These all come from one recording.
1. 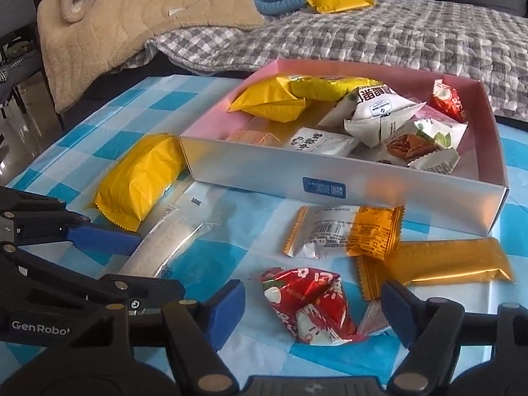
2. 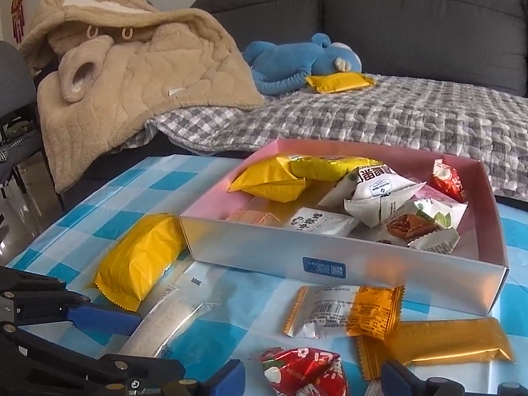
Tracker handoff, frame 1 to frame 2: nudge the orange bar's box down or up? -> down
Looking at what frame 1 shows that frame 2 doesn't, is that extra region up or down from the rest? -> down
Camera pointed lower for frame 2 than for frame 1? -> no
